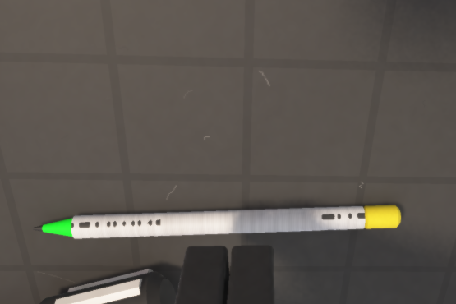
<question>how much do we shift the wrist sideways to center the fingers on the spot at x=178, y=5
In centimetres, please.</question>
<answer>1.3 cm left, more or less.</answer>
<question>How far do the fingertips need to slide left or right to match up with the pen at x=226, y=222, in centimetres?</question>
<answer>Probably 0.3 cm left.</answer>
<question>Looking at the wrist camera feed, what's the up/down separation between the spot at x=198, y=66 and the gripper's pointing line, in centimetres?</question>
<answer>Should be 4.3 cm up.</answer>
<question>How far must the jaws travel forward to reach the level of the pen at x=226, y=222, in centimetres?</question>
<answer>2.4 cm more.</answer>
